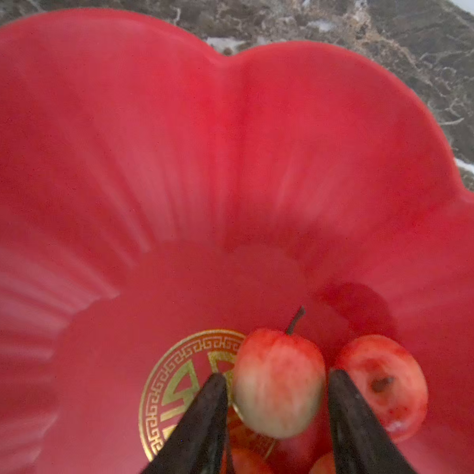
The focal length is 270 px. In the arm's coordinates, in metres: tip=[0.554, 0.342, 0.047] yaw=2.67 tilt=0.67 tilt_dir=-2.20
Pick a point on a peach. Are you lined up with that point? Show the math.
Peach: at (274, 396)
Spot straight below the gripper: (278, 387)
Error right in the picture ≈ -0.004 m
Error up in the picture ≈ 0.000 m
Picture right, in the arm's axes = (cos(yaw), sin(yaw)) = (cos(2.67), sin(2.67)) = (-0.891, 0.454)
Picture up, in the arm's axes = (-sin(yaw), cos(yaw)) = (-0.454, -0.891)
Move = error right × picture right + error up × picture up = -0.004 × (-0.891, 0.454) + 0.000 × (-0.454, -0.891) = (0.004, -0.002) m
Target = tip + move = (0.554, 0.342) + (0.004, -0.002) = (0.558, 0.340) m
Length of the move = √(0.004² + (-0.002)²) = 0.004 m
Lined up (within 0.02 m)? 0.004 < 0.02, so yes
